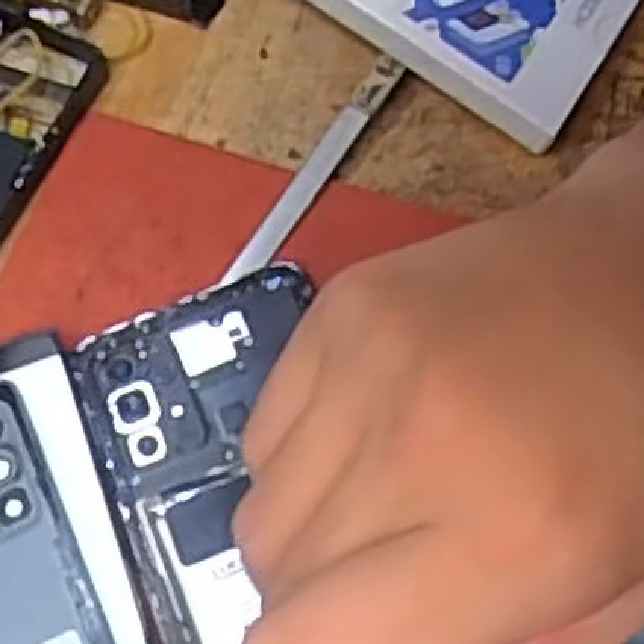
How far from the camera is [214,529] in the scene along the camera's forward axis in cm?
32.6

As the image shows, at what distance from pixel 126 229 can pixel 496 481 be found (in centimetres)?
20.9

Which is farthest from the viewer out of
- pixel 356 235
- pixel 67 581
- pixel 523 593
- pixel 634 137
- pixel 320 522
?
pixel 356 235

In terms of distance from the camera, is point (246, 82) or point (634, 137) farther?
point (246, 82)

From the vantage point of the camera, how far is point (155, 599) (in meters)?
0.32

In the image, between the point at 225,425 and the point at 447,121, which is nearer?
the point at 225,425

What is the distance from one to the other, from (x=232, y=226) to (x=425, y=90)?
3.22 inches

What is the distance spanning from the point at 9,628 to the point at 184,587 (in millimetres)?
50

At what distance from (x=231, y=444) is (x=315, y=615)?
14.0cm

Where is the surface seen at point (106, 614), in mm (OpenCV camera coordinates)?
(-59, 80, 320)

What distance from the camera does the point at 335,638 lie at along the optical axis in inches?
7.65

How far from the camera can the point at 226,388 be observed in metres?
0.34

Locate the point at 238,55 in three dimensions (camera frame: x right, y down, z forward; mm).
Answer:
(-30, -95, 402)

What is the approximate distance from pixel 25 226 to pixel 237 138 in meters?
0.08

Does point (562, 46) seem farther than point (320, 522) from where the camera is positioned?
Yes

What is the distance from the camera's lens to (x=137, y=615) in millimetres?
318

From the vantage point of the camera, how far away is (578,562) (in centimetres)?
19.1

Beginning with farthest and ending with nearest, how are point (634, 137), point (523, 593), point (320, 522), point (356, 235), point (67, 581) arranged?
point (356, 235), point (67, 581), point (634, 137), point (320, 522), point (523, 593)

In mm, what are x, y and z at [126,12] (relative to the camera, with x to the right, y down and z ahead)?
(-71, -112, 408)

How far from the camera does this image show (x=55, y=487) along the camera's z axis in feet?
1.10

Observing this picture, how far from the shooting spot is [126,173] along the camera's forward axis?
0.38 metres

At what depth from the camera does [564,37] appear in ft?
1.23

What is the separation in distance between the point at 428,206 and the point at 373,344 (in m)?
0.17
